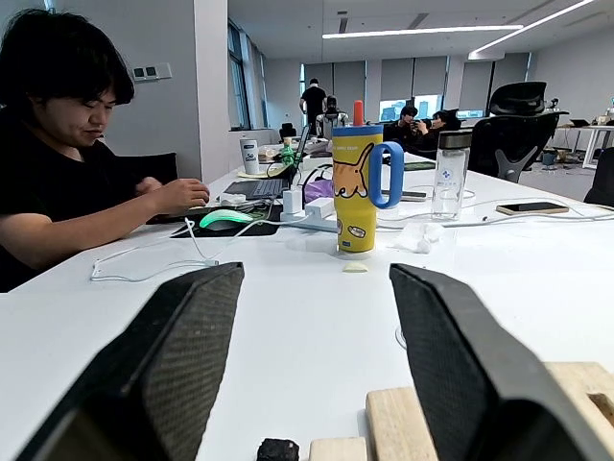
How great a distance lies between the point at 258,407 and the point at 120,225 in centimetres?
56.1

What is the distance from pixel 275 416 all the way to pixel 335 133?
396 mm

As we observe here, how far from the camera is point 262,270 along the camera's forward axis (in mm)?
467

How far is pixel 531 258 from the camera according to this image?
45.6 cm

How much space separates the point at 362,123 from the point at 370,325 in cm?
30.8

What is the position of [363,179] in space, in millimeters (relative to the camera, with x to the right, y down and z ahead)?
(81, -115, 465)

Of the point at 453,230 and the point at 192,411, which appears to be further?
the point at 453,230

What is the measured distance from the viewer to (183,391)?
2.42 inches

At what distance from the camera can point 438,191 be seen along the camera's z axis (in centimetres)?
64.9

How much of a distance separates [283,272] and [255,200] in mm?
490

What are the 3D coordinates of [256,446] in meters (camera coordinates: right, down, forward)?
(-0.040, 0.137, 0.205)

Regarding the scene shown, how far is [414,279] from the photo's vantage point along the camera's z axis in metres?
0.08

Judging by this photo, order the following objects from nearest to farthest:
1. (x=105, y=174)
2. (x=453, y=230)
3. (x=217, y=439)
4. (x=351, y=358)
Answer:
(x=217, y=439)
(x=351, y=358)
(x=453, y=230)
(x=105, y=174)

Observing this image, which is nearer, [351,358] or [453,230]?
[351,358]

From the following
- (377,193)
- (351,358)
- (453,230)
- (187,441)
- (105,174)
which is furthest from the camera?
(105,174)

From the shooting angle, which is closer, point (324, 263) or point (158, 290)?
point (158, 290)

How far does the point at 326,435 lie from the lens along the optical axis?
8.25 inches

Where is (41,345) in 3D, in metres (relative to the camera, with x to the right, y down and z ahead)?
(-0.298, 0.104, 0.317)

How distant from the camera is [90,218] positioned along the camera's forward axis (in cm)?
59.0

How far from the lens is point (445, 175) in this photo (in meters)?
0.63

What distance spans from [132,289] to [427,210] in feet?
2.15

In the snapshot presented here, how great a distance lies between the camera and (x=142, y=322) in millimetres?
61

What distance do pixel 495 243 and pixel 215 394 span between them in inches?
22.43
